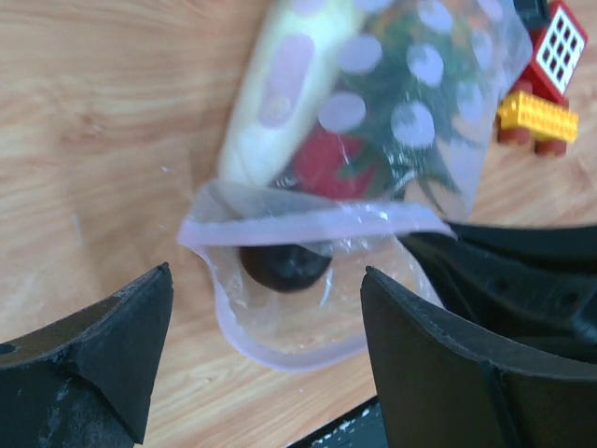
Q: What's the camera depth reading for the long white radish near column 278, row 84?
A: 250 millimetres
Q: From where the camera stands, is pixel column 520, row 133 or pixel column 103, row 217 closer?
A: pixel column 103, row 217
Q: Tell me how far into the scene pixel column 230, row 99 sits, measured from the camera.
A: 301 millimetres
